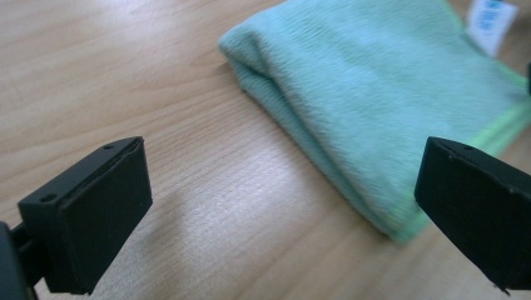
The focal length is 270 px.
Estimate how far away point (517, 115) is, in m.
0.139
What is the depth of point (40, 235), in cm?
5.4
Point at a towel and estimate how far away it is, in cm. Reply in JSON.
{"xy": [366, 71], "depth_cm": 13.1}
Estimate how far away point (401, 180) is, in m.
0.111
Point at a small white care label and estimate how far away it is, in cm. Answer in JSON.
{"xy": [489, 18], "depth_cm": 14.9}
